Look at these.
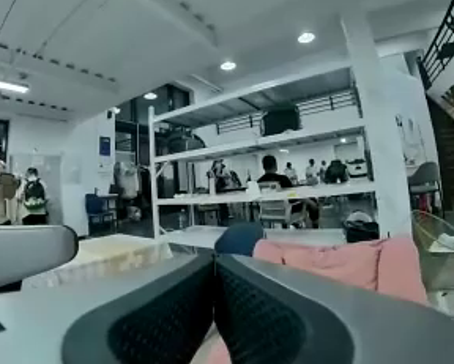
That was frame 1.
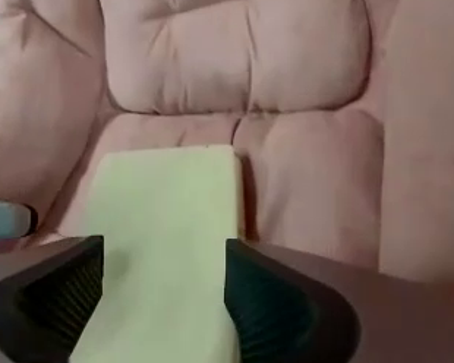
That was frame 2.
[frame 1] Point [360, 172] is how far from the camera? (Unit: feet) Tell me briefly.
In camera coordinates, point [360, 172] has a depth of 19.4ft.
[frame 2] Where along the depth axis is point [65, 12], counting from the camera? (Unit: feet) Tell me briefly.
Point [65, 12] is at a depth of 0.6ft.
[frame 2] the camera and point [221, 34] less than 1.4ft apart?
yep
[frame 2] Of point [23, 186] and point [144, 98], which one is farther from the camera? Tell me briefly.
Comparing point [144, 98] with point [23, 186], the object at greater depth is point [144, 98].
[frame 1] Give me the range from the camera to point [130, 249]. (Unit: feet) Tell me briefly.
From where the picture was taken, point [130, 249] is about 4.7ft away.
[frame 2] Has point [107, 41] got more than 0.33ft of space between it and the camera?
yep
